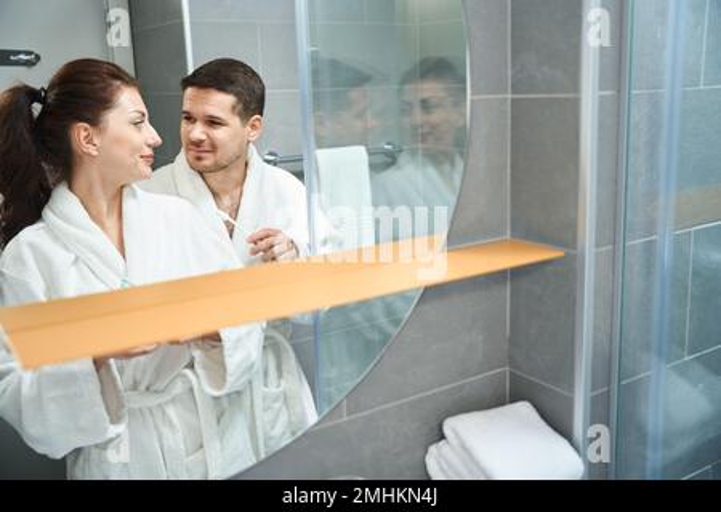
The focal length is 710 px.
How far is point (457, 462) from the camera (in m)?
1.29
